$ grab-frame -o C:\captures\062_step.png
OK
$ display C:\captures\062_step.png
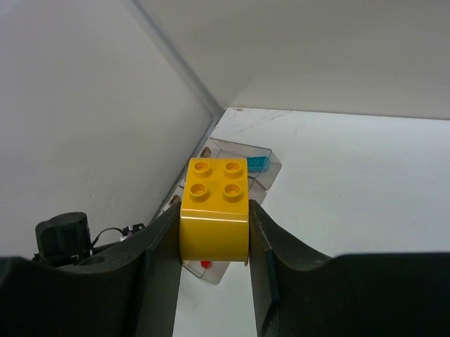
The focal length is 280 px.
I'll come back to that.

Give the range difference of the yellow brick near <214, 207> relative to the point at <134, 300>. About 0.062 metres.
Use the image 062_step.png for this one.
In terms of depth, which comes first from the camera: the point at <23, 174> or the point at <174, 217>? It looks like the point at <174, 217> is nearer.
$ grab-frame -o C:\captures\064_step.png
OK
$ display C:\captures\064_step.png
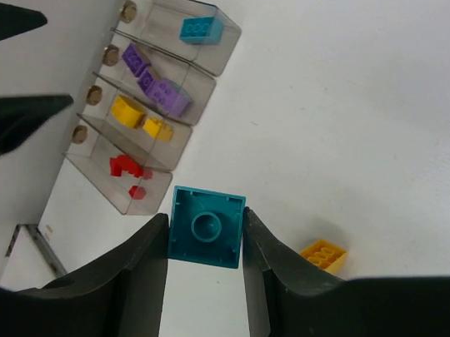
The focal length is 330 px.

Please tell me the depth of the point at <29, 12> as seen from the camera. About 0.297 metres from the camera.
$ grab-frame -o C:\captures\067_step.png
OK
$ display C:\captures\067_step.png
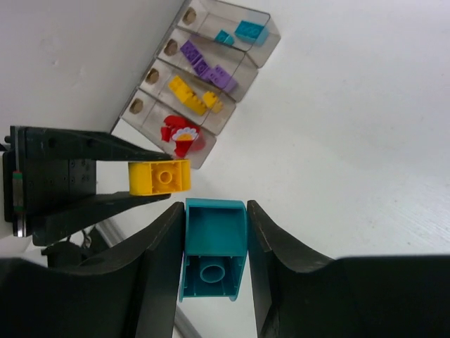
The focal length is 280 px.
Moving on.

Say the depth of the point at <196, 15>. Approximately 0.631 metres.
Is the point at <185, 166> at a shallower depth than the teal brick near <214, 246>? No.
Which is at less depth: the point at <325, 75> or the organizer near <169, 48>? That would be the point at <325, 75>.
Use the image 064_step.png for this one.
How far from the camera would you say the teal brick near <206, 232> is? It's roughly 0.143 metres from the lens.
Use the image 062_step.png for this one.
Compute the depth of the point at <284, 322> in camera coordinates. About 0.065 metres from the camera.
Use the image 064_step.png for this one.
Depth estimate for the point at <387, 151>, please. It's 0.339 metres away.
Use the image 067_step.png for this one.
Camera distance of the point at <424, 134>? It's 0.377 metres away.
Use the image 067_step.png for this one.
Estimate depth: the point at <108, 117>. Around 0.805 metres.
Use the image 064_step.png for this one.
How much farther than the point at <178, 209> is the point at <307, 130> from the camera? About 0.248 metres further away.
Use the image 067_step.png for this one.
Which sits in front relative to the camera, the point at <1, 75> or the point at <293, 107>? The point at <293, 107> is closer to the camera.
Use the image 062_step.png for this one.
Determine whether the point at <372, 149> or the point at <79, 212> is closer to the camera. I'd say the point at <79, 212>.
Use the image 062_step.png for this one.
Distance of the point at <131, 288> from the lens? Roughly 0.063 metres.
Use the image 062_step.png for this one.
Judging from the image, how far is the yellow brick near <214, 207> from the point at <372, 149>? roughly 0.523 metres
